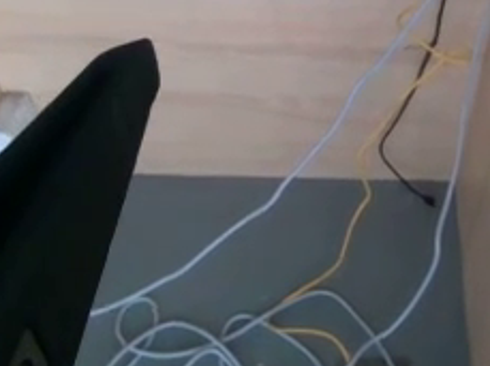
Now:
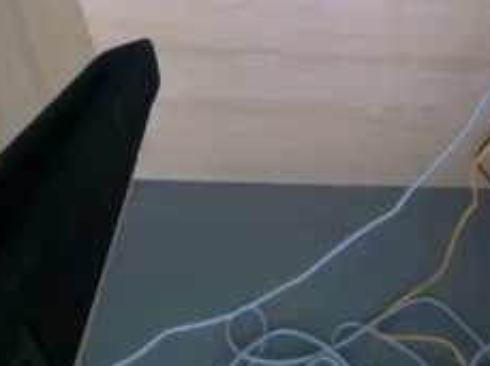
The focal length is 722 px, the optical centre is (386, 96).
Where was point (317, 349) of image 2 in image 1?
[204, 342]
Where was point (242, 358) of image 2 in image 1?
[128, 351]
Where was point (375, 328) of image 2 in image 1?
[267, 321]
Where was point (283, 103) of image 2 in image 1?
[176, 93]
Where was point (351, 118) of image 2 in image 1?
[248, 109]
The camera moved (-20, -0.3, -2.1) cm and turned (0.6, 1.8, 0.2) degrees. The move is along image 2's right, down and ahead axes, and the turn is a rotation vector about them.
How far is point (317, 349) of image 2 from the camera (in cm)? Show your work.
Same point in image 1: (204, 342)
Lens distortion: small
Without the rotation = (204, 342) rotated by (-0.6, -1.8, -0.2) degrees = (180, 353)
Shift in x = 180 − 317 = -137 px
Pixels from centre = 180 − 386 = -206 px
Depth = (focal length × move right − pixels from centre × move ahead) ÷ shift = (722 × (-20) − (-206) × (-2.1)) ÷ (-137) = (-14440 − 432.6) ÷ (-137) = -14872.6 ÷ (-137) = 108.6 cm
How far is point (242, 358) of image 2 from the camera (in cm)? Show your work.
Same point in image 1: (128, 351)
Lens distortion: small
Without the rotation = (128, 351) rotated by (-0.6, -1.8, -0.2) degrees = (102, 364)
Shift in x = 102 − 242 = -140 px
Pixels from centre = 102 − 386 = -284 px
Depth = (focal length × move right − pixels from centre × move ahead) ÷ shift = (722 × (-20) − (-284) × (-2.1)) ÷ (-140) = (-14440 − 596.4) ÷ (-140) = -15036.4 ÷ (-140) = 107.4 cm
